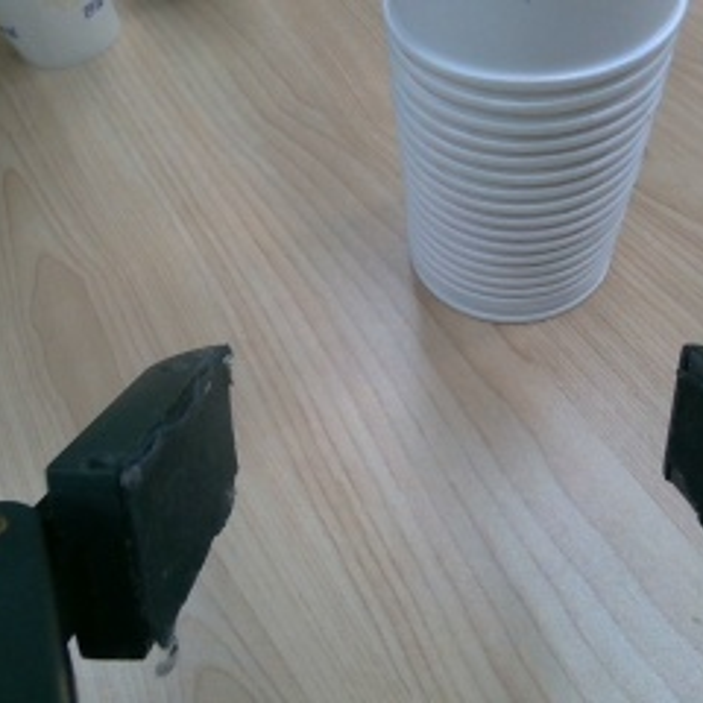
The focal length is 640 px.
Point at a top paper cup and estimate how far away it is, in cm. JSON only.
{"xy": [540, 45], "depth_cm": 13.1}
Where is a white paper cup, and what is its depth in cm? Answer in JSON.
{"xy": [57, 30], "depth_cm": 31.1}
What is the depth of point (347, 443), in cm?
20.0
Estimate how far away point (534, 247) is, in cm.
18.3
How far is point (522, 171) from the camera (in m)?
0.159
